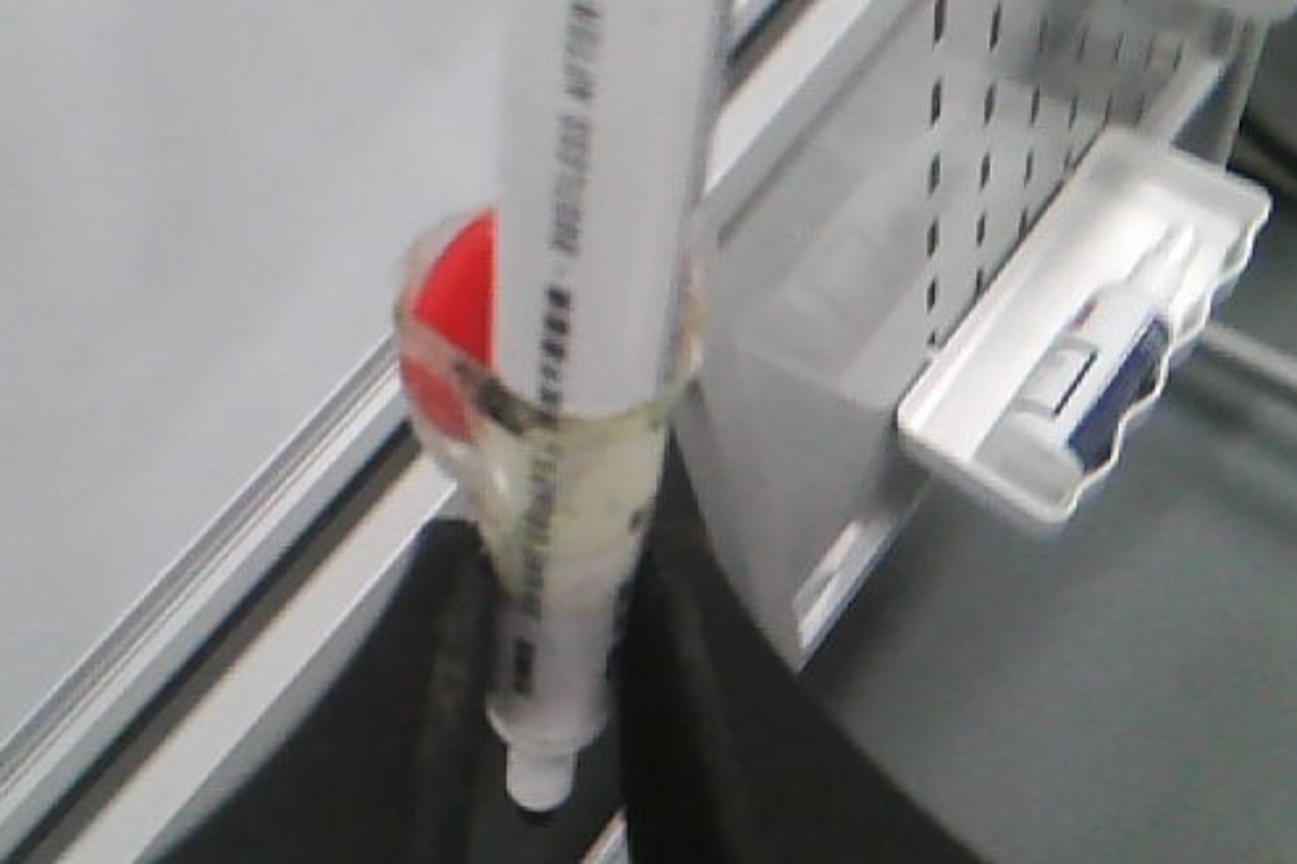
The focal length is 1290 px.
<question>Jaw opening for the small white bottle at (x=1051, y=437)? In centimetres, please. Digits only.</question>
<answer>5</answer>
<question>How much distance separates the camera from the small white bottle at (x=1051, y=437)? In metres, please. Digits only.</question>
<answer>0.56</answer>
